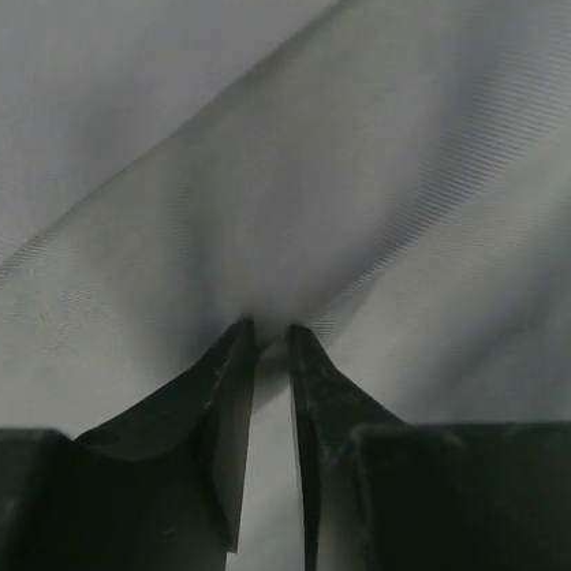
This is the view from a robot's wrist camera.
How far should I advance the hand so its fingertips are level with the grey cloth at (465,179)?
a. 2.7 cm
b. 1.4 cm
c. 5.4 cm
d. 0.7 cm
a. 2.7 cm
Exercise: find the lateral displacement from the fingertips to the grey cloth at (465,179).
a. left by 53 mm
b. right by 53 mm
b. right by 53 mm
